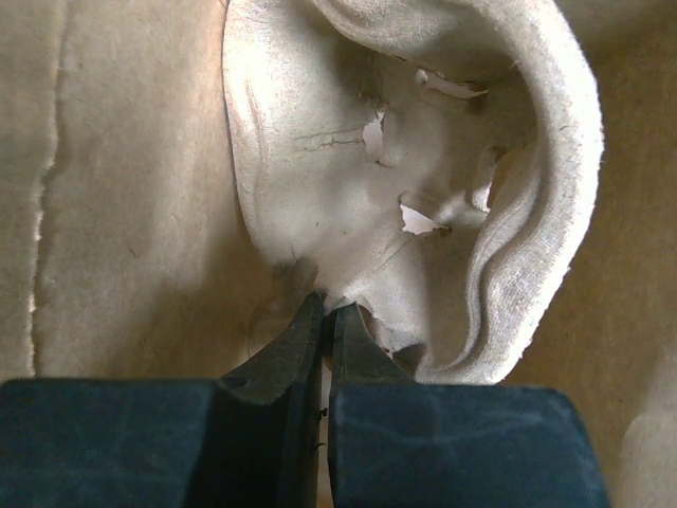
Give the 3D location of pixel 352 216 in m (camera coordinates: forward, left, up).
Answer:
(0.142, -0.002, 0.012)

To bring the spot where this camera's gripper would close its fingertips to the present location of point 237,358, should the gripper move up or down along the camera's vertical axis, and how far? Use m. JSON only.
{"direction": "down", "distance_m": 0.024}

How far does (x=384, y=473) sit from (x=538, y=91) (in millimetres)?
77

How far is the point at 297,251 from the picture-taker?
5.80 inches

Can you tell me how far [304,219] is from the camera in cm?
14.6

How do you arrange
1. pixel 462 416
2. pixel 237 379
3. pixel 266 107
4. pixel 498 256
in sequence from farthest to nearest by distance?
pixel 266 107, pixel 498 256, pixel 237 379, pixel 462 416

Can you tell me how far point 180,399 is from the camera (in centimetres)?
3.2

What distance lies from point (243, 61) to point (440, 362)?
0.107m

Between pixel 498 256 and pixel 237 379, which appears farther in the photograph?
pixel 498 256

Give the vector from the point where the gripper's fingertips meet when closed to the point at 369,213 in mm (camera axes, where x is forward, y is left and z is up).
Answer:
(-10, -13, 31)

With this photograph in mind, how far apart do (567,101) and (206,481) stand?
0.280 ft

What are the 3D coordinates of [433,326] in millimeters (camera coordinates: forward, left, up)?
(118, -25, -21)

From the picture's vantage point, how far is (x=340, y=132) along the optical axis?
143mm

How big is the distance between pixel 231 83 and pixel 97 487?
0.399 feet

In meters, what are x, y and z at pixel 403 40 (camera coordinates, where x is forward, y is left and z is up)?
(0.099, -0.014, 0.051)

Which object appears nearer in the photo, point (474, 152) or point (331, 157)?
point (474, 152)

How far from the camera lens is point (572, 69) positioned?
7.9 centimetres

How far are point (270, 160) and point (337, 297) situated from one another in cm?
5.1

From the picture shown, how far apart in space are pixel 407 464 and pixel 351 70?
0.127 m

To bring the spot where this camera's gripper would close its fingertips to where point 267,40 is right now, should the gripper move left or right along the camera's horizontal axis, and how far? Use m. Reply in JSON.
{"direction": "left", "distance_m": 0.019}

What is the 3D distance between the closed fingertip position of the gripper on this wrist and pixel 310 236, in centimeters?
2.5

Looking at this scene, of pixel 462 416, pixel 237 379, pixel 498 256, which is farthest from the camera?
pixel 498 256

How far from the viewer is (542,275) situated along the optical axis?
9.2 centimetres

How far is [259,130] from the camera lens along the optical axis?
0.438 ft

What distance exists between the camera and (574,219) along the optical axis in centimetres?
8.6

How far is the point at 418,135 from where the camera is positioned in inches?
5.01

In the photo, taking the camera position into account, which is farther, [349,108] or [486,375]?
[349,108]
